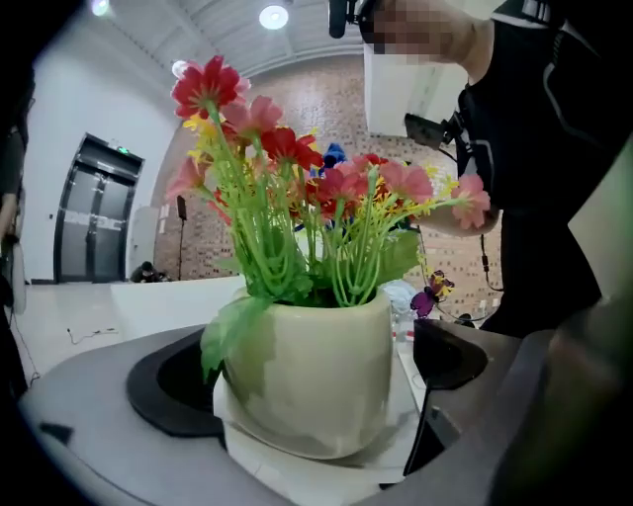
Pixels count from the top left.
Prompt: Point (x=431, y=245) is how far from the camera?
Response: It's roughly 1382mm from the lens.

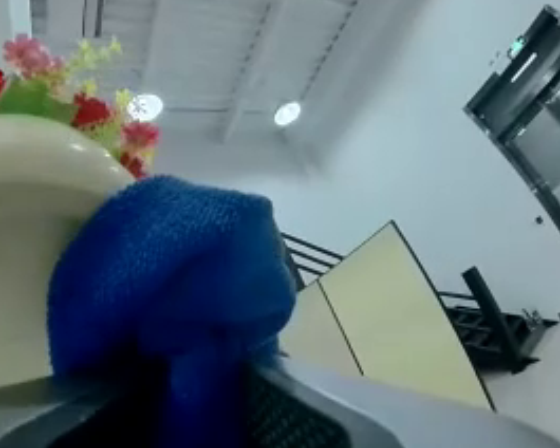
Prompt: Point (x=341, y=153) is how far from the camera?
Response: It's roughly 6428mm from the lens.

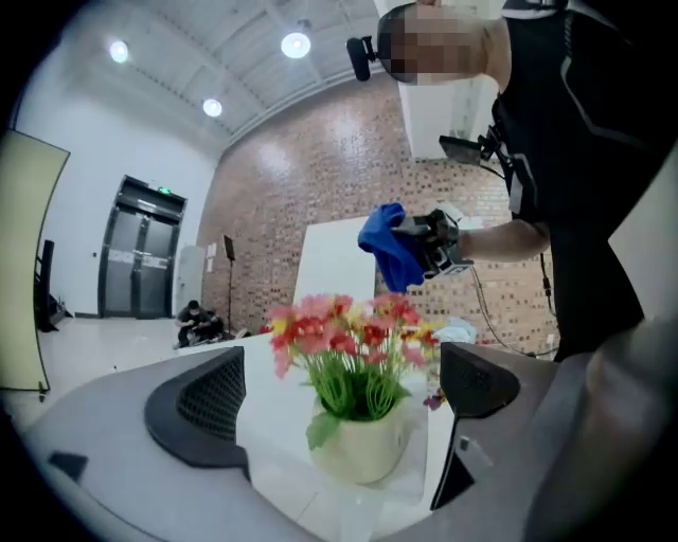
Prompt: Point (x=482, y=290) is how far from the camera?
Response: It's roughly 1228mm from the lens.

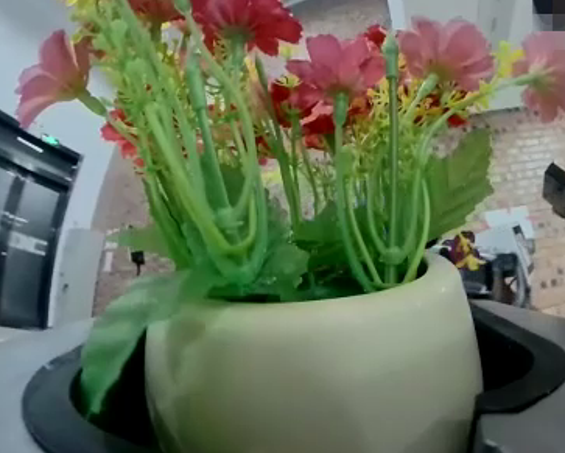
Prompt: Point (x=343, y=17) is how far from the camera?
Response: It's roughly 2252mm from the lens.

